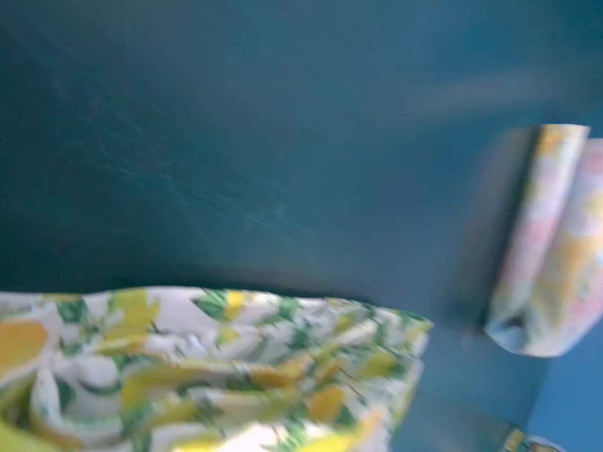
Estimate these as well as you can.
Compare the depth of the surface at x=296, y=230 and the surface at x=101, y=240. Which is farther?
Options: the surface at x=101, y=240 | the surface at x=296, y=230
the surface at x=296, y=230

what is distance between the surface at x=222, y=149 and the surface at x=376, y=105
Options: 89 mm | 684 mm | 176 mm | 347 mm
89 mm

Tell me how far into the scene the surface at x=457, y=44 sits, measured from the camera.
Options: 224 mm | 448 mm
224 mm

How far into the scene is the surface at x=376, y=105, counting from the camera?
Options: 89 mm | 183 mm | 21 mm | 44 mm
183 mm

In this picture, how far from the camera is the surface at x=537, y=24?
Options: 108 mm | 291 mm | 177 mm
291 mm

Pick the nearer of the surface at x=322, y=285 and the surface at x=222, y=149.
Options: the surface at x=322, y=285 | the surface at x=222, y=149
the surface at x=222, y=149

